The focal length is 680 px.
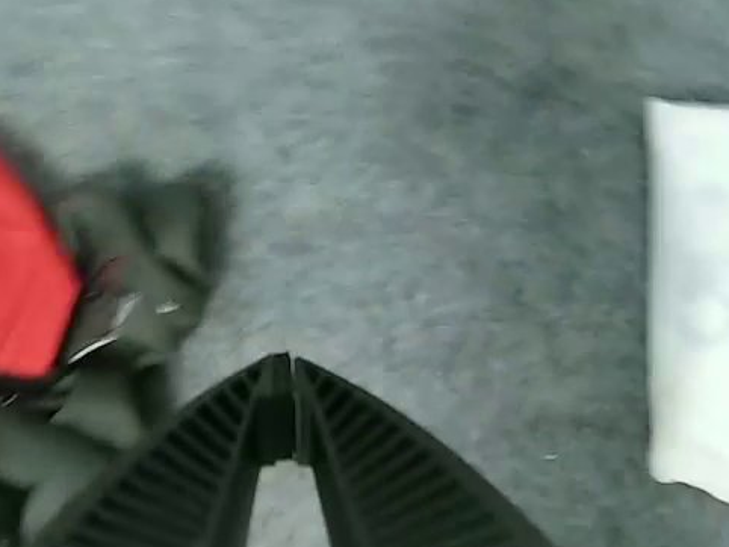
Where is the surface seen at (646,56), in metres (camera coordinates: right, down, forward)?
(0.108, -0.083, 0.266)

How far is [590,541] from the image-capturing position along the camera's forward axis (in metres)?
0.274

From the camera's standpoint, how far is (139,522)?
0.287ft

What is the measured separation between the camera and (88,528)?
85mm

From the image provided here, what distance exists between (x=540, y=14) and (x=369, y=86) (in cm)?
7.1

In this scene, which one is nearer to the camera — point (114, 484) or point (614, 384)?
point (114, 484)

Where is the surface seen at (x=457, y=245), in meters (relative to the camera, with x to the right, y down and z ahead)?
(0.036, -0.011, 0.269)

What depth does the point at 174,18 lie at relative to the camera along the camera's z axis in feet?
0.874

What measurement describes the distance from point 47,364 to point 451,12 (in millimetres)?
199

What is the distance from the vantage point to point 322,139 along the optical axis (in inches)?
10.55

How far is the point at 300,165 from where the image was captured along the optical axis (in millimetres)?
268

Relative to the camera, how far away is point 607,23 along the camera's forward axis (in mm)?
266

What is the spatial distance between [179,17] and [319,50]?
0.189ft

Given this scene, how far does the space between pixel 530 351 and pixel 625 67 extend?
0.378 feet

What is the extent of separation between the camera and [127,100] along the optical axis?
268 millimetres

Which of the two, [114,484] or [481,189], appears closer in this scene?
[114,484]

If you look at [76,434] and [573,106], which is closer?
[76,434]

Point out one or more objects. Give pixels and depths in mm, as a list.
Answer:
- dark green shirt [138,256]: 239 mm
